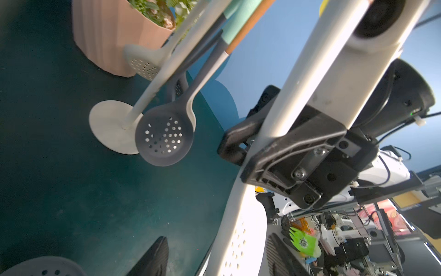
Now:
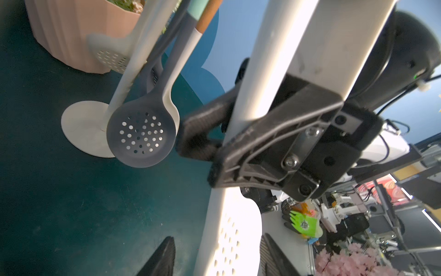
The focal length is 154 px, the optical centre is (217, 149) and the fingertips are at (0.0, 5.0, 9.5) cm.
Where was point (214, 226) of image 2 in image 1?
[233, 219]
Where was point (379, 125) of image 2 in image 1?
[375, 152]
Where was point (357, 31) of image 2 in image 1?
[364, 74]
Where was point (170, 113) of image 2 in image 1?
[191, 120]
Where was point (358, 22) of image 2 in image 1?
[366, 68]
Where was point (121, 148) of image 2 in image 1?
[144, 146]
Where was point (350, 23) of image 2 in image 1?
[360, 67]
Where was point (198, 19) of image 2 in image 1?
[229, 44]
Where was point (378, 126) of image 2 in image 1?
[374, 153]
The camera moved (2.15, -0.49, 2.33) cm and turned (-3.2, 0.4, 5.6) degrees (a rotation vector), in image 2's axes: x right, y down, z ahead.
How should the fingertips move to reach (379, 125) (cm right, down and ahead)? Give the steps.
In image 1: (375, 152)
Lens distortion: small
With the camera's turn undone = (375, 152) rotated by (3.2, -0.4, -5.6) degrees = (372, 128)
Parallax in x = 372 − 379 = -7 px, too small to triangulate
Depth by eye ≈ 8.7 cm
Right of the camera = (x − centre x) × depth ÷ focal length = (379 − 217) × 8.7 ÷ 154 = 9.2 cm
Down from the camera = (y − centre y) × depth ÷ focal length = (125 − 149) × 8.7 ÷ 154 = -1.4 cm
Offset = (right, down, depth) − fingertips = (9.2, -1.4, 8.7) − (0.0, 5.0, 9.5) = (9.2, -6.4, -0.8) cm
Between the fingers? no
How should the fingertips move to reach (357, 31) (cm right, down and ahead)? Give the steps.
In image 1: (364, 74)
Lens distortion: small, but non-square pixels can throw off triangulation
Depth by eye ≈ 7.8 cm
Right of the camera ≈ 7.1 cm
Down from the camera ≈ -5.6 cm
Offset = (right, down, depth) − fingertips = (7.1, -5.6, 7.8) − (0.0, 5.0, 9.5) = (7.1, -10.6, -1.7) cm
Between the fingers? no
